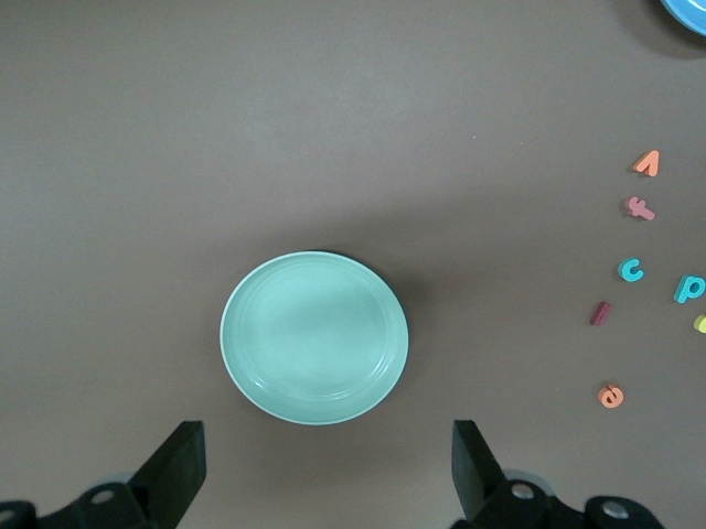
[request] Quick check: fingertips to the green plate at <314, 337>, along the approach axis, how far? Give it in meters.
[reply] Roughly 0.303 m
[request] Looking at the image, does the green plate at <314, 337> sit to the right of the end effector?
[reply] No
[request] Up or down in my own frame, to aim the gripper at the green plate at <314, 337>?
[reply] Down
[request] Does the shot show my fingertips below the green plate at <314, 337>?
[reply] Yes
